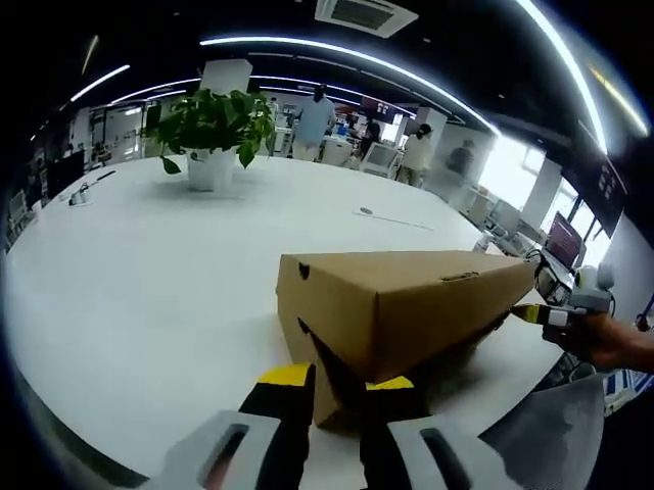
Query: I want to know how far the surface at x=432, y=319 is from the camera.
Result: Roughly 8.5 cm.
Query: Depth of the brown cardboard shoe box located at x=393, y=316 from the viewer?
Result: Roughly 7.5 cm.
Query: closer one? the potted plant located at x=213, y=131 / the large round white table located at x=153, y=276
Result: The large round white table.
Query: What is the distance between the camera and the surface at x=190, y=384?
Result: Roughly 15.6 cm.
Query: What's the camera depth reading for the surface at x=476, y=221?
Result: Roughly 363.8 cm.
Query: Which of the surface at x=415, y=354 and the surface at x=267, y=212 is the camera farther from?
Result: The surface at x=267, y=212.
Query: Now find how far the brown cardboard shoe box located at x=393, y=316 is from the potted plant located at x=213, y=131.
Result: Roughly 52.4 cm.
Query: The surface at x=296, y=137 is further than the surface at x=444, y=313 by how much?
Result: Roughly 226.5 cm.
